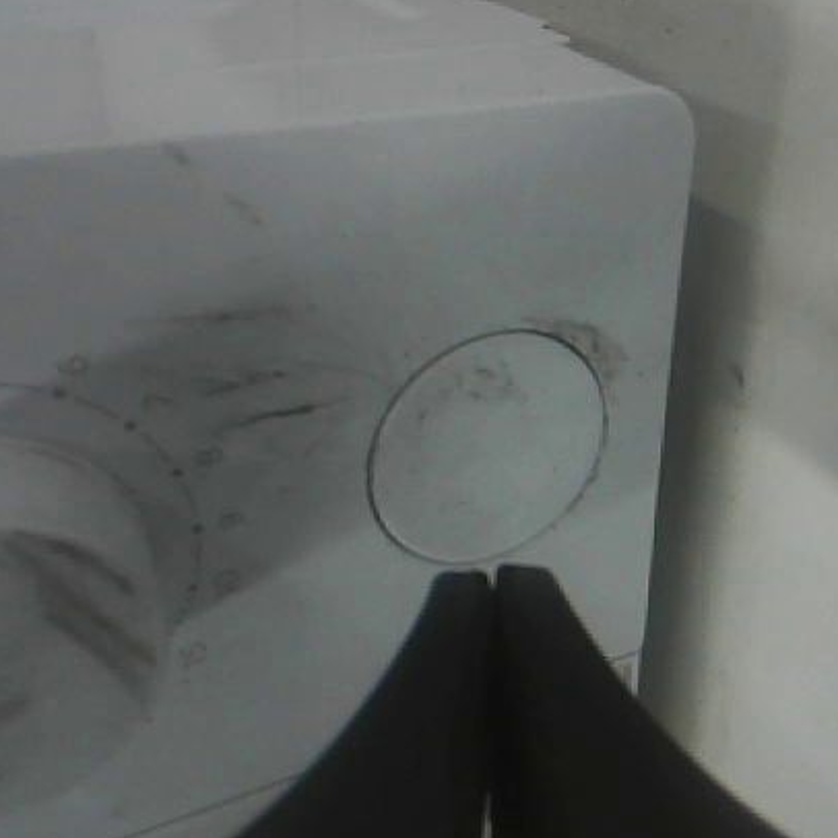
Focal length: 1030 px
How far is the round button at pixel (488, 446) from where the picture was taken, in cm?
Roughly 13.7 cm from the viewpoint.
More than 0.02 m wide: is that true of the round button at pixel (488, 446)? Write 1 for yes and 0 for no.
1
